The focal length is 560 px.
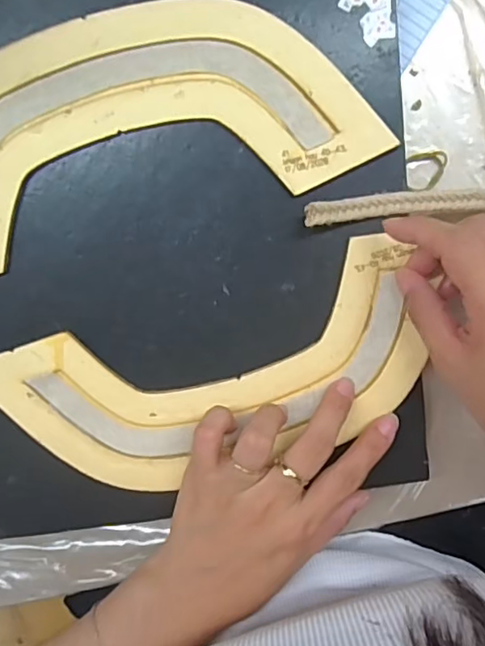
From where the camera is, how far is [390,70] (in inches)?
11.81

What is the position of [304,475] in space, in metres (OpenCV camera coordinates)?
(0.032, 0.079, 0.286)

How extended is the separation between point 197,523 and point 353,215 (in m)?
0.19

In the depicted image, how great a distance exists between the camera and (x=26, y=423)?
0.32 m

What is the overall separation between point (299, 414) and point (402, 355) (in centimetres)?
6.9

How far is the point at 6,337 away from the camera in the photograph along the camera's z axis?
32.2 centimetres

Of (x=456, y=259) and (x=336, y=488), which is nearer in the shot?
(x=456, y=259)

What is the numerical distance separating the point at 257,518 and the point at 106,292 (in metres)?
0.15

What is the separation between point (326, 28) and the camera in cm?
29.7

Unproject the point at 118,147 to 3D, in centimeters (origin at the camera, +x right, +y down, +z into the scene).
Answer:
(-6.8, -9.6, 30.8)

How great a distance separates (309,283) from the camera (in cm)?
31.7

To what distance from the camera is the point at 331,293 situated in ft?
1.04

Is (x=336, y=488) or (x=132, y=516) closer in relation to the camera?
(x=336, y=488)

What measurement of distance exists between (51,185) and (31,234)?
0.03 metres

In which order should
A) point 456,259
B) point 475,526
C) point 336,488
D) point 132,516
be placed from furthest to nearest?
point 475,526 → point 132,516 → point 336,488 → point 456,259

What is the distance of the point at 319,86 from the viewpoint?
0.979 feet

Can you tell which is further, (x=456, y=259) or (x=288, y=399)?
(x=288, y=399)

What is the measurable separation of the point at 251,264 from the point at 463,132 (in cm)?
14.7

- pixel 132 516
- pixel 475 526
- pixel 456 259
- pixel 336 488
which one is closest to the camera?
pixel 456 259

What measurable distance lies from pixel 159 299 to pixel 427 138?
18.1 cm

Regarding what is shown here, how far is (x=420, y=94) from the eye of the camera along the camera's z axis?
1.061ft

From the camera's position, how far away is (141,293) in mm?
321

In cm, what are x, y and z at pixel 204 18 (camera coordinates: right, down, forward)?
(-2.0, -15.9, 29.6)
